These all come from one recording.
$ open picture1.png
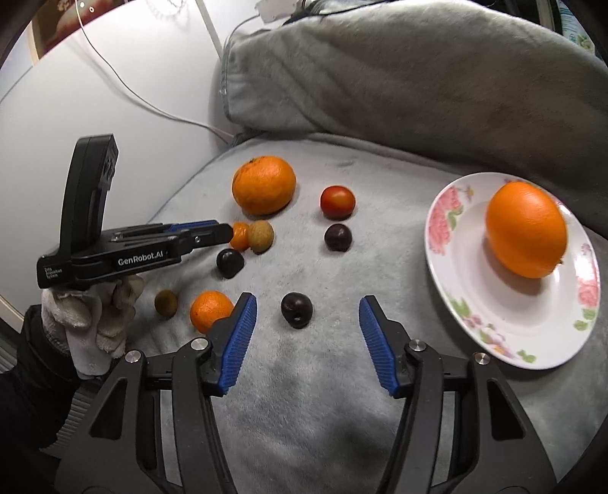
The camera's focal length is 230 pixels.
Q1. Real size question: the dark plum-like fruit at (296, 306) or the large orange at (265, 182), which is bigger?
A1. the large orange

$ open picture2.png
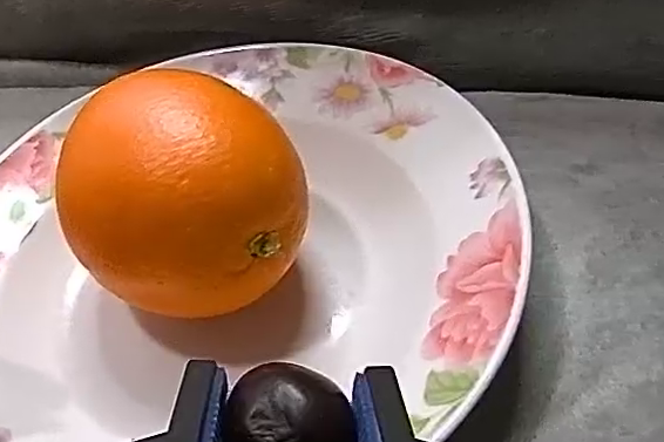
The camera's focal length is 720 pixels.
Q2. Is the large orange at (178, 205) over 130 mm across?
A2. nope

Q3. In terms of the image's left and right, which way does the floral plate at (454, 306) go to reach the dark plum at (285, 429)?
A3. left

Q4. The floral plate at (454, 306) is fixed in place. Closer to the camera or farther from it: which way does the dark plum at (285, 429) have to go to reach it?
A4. farther

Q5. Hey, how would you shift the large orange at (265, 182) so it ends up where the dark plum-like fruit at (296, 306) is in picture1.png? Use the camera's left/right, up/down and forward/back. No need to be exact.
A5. right by 35 mm, down by 103 mm and back by 72 mm

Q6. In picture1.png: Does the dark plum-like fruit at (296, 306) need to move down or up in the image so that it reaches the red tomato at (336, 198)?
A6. up

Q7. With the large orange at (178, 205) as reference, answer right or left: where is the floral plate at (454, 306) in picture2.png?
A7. right

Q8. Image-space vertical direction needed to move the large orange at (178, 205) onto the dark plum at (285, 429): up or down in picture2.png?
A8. down

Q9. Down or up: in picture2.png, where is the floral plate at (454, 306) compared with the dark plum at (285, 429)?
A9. up

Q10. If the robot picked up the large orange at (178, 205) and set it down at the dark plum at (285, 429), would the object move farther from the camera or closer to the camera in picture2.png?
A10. closer

